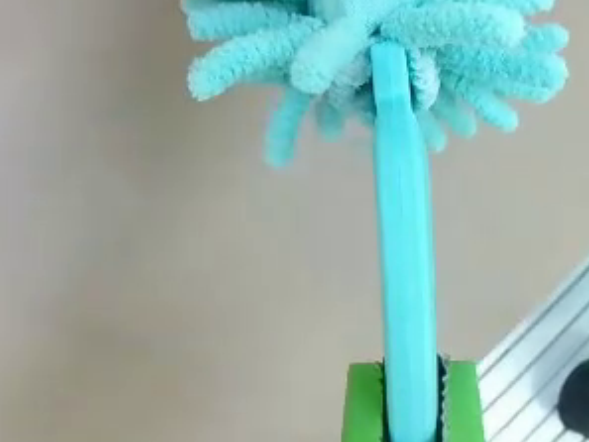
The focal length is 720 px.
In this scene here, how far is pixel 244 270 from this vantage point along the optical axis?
1.319 ft

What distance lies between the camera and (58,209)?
0.368 m

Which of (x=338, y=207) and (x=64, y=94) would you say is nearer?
(x=64, y=94)

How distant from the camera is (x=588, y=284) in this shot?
0.659 meters

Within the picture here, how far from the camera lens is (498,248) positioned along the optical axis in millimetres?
452

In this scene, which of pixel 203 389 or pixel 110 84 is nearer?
pixel 110 84

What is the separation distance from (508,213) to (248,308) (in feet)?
0.589

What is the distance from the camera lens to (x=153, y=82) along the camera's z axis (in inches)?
14.83

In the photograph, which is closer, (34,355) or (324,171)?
(34,355)

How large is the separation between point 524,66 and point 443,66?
0.015 metres

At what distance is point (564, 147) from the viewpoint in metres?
0.461

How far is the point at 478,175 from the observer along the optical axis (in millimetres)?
442

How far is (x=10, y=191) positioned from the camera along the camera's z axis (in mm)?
359

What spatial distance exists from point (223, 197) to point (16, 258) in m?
0.118

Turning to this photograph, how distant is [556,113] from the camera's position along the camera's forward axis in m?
0.457

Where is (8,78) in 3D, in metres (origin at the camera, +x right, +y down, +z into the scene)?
(-0.150, -0.074, 0.353)

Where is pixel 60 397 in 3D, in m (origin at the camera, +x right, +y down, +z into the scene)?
(-0.130, 0.097, 0.376)

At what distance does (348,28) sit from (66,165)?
0.288 meters

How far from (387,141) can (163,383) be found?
1.019 feet

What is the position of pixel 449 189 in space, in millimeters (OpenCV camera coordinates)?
(95, -20, 437)

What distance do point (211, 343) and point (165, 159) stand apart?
106 millimetres
